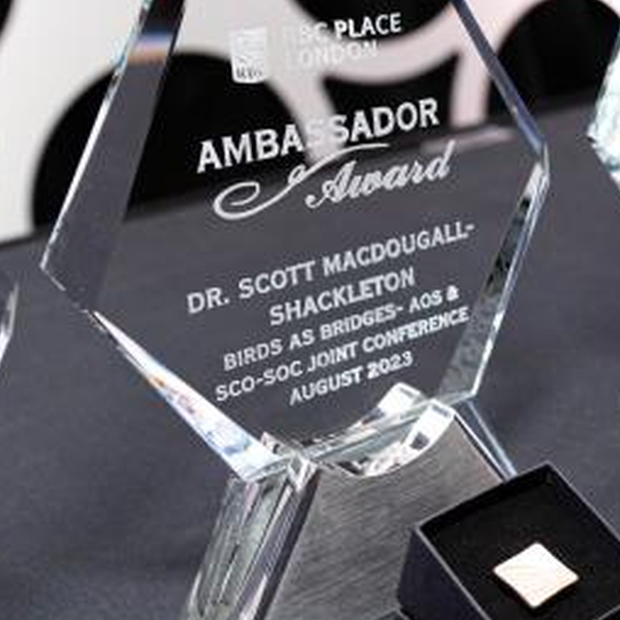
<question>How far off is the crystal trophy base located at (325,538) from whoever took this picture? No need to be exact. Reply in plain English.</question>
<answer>50 centimetres, roughly.</answer>
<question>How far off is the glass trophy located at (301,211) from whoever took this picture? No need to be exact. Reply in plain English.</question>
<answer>50 centimetres, roughly.</answer>
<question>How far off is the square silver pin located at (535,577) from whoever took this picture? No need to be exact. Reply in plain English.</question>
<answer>47 centimetres, roughly.</answer>
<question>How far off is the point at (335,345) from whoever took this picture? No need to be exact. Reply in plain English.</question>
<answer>51 centimetres, roughly.</answer>
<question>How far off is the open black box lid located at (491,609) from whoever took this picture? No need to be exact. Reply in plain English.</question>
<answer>47 centimetres, roughly.</answer>
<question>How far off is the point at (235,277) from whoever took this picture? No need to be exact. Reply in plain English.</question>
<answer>49 centimetres, roughly.</answer>
